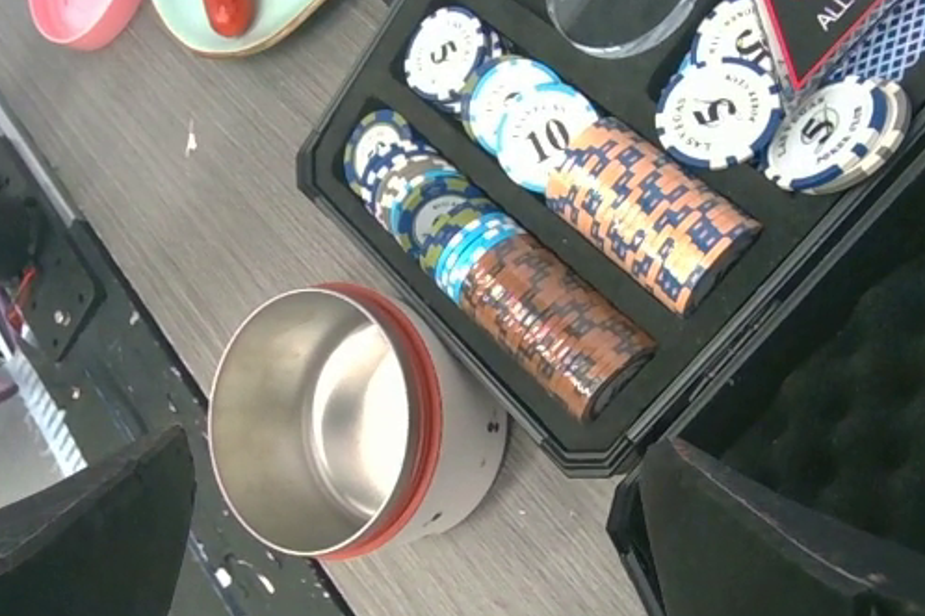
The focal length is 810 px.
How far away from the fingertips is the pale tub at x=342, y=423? around 25.1 cm
